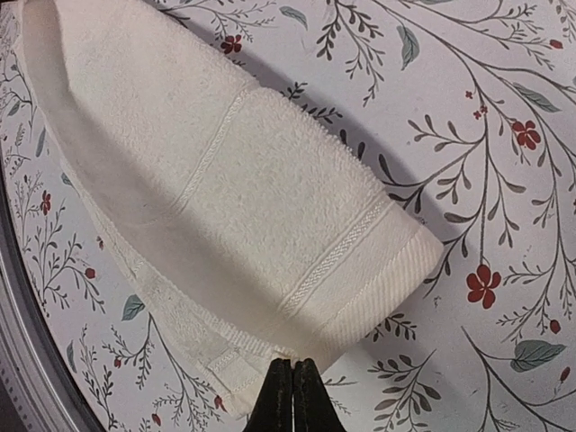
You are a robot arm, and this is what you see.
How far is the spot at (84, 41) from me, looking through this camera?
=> 187 millimeters
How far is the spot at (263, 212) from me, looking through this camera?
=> 137 millimeters
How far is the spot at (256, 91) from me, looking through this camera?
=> 138 millimeters
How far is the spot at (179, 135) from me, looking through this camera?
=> 153 millimeters
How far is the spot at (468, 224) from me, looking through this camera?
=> 119 millimeters
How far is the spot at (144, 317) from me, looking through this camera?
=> 156 millimeters
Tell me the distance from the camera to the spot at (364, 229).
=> 121 millimeters
